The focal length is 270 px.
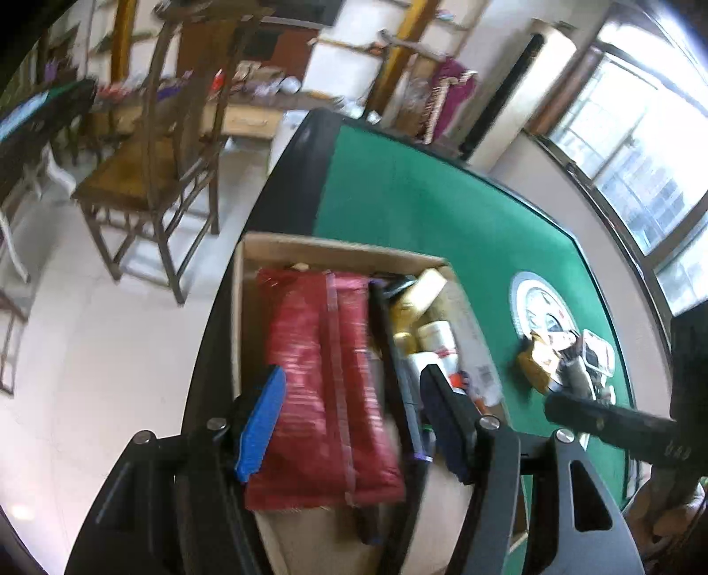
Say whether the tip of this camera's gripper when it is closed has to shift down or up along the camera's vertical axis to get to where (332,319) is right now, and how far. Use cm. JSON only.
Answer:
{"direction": "up", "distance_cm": 2.1}

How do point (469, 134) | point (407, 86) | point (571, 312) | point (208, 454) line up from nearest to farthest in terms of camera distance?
point (208, 454)
point (571, 312)
point (407, 86)
point (469, 134)

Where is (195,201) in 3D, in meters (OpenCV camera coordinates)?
(-0.782, -0.479, 1.119)

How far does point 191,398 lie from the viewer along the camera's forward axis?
16.0cm

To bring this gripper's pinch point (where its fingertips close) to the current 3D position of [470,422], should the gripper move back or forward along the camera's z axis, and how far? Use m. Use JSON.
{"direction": "back", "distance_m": 0.055}

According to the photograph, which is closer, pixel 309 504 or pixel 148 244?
pixel 309 504

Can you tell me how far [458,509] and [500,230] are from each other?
1.512ft

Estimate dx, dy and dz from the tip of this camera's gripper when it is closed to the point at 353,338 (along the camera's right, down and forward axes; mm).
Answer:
(0, -9, 40)

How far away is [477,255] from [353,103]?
184.5cm

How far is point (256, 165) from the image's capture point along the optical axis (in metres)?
1.477

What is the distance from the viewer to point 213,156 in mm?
754

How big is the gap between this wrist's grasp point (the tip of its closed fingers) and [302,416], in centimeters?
3.9

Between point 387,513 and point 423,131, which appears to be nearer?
point 387,513

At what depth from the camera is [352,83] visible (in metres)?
1.587

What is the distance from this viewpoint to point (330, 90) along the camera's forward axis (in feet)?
5.341

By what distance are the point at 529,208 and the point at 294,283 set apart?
725 millimetres

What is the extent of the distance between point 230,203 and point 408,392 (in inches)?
54.59

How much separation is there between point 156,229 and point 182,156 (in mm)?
217

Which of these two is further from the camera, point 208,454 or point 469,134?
point 469,134

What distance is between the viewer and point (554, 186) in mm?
1295

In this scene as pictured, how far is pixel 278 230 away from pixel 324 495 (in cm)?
23.8

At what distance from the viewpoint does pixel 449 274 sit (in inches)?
10.22

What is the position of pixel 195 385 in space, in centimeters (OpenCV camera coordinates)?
(-11.5, 6.3, 16.6)

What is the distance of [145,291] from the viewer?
34.13 inches

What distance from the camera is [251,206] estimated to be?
4.190 ft

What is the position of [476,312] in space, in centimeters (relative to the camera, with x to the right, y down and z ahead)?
(15.0, 1.8, 30.8)

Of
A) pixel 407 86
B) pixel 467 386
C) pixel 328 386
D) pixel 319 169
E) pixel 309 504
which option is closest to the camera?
pixel 309 504
